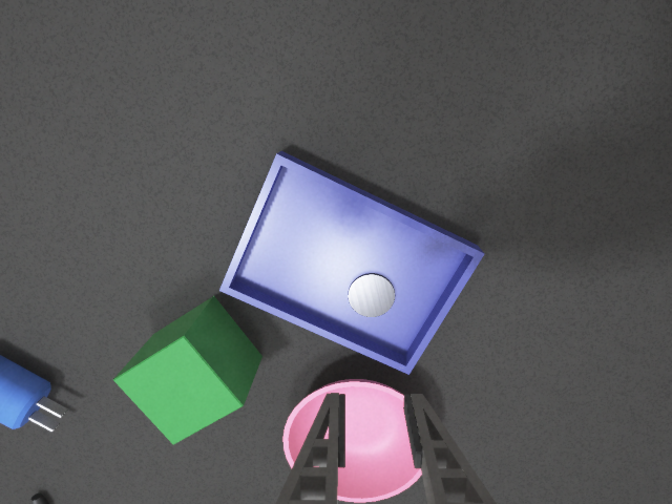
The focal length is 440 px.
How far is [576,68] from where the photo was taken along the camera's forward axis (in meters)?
0.200

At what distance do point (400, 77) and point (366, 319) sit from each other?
12.5 cm

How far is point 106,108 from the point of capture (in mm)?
216

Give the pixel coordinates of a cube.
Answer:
(191, 372)

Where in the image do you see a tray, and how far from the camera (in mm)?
(340, 248), 230 mm

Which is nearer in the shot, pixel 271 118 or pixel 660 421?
pixel 271 118

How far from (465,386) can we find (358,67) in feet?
0.602

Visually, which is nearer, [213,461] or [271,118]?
[271,118]

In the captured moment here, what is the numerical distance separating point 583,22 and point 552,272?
0.118 m

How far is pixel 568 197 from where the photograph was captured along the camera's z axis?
21.9 cm

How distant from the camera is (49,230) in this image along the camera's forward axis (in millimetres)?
238

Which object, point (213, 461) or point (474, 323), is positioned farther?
point (213, 461)

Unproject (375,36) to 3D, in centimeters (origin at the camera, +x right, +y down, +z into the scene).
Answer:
(1.8, -9.8, 20.0)

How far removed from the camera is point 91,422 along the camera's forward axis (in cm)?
27.8

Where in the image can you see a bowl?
(366,439)

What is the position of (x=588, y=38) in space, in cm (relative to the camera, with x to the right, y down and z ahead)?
(11.2, -9.5, 19.6)

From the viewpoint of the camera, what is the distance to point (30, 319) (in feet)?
0.842

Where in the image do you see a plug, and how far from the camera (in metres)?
[25,397], 0.249 metres

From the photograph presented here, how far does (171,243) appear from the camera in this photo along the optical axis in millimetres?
237

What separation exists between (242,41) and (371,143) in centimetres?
7.6

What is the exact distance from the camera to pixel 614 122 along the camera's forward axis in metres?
0.206

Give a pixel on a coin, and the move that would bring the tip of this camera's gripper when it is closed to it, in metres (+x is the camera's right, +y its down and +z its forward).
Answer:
(371,295), offset (0.006, -0.026, 0.088)
